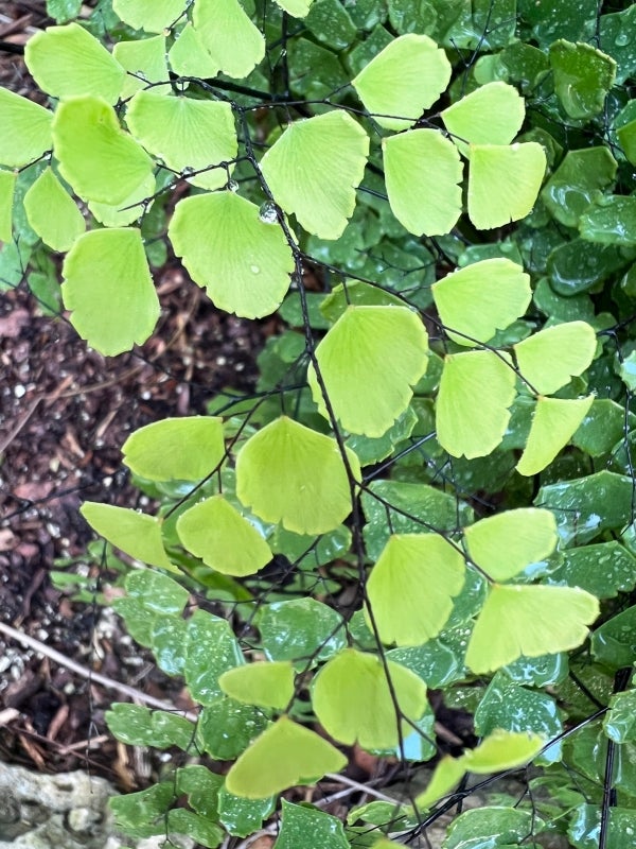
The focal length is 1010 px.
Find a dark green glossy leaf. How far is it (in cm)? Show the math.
Pixel: (408, 512)
Endpoints: (366, 516), (469, 506)
Span in the image = √((469 − 366)² + (516 − 506)²) = 103 px
Real span ≈ 2.2 cm
Distance = focal length × real span ÷ span in the image = 1010 × 2.2 ÷ 103 = 21.6 cm
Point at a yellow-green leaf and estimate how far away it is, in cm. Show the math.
Pixel: (370, 366)
Endpoints: (343, 426), (398, 307)
Span in the image = √((398 − 343)² + (426 − 307)²) = 131 px
Real span ≈ 1.9 cm
Distance = focal length × real span ÷ span in the image = 1010 × 1.9 ÷ 131 = 14.6 cm
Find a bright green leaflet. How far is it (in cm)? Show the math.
Pixel: (529, 624)
Endpoints: (469, 644), (598, 601)
Span in the image = √((598 − 469)² + (644 − 601)²) = 136 px
Real span ≈ 2.1 cm
Distance = focal length × real span ÷ span in the image = 1010 × 2.1 ÷ 136 = 15.6 cm
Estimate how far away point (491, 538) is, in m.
0.162
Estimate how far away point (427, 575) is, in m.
0.154
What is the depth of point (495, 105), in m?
0.170
